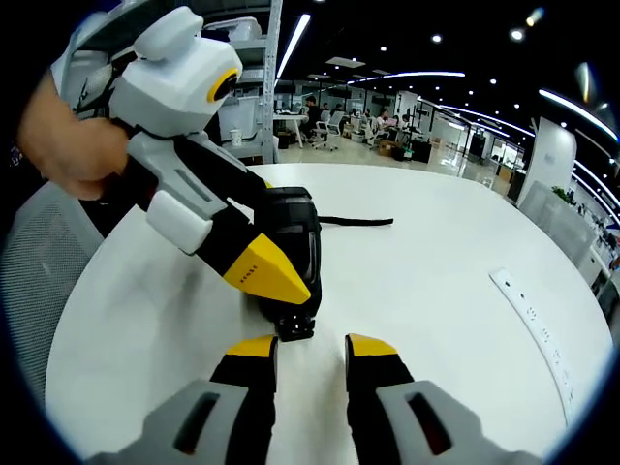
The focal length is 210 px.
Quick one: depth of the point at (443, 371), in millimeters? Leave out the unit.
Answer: 114
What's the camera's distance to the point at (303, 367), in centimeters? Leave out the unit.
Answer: 12
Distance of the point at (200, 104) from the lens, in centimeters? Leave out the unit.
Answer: 8
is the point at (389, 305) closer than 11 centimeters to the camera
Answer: No
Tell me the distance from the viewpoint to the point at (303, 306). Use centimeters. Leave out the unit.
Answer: 14
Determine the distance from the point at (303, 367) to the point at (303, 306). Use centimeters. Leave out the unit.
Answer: 5
